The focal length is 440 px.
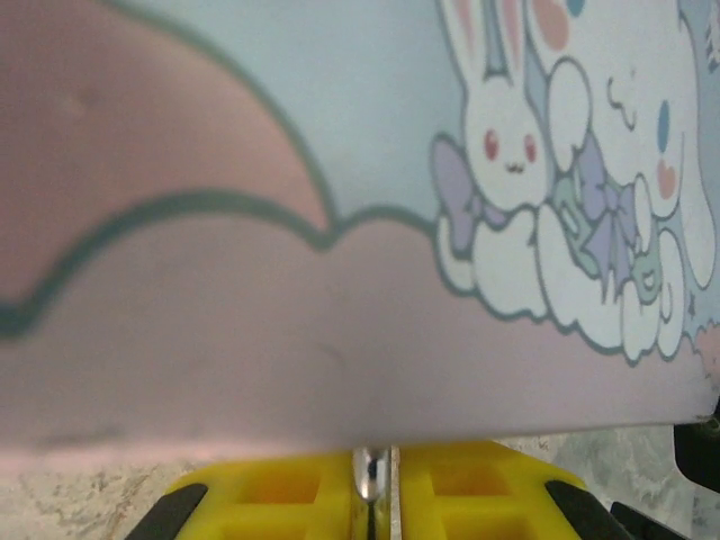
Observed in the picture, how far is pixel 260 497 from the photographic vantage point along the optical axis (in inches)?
2.54

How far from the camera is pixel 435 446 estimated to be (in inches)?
2.87

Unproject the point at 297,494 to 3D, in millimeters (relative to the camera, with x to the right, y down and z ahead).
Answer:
(-10, 34, 68)

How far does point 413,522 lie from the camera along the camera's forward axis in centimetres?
5.4

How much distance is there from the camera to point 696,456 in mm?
142

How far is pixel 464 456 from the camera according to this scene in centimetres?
7.0

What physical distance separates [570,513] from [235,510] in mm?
43

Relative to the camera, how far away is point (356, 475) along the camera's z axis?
0.07 m

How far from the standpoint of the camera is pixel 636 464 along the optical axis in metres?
0.32

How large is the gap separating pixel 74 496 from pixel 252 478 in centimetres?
4.3

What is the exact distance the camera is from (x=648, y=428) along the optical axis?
340 mm

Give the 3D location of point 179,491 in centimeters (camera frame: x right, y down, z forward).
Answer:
(-2.6, 3.1, 6.1)

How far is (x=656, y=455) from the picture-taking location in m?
0.36

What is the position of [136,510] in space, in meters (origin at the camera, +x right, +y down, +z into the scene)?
(-0.047, 0.049, 0.090)
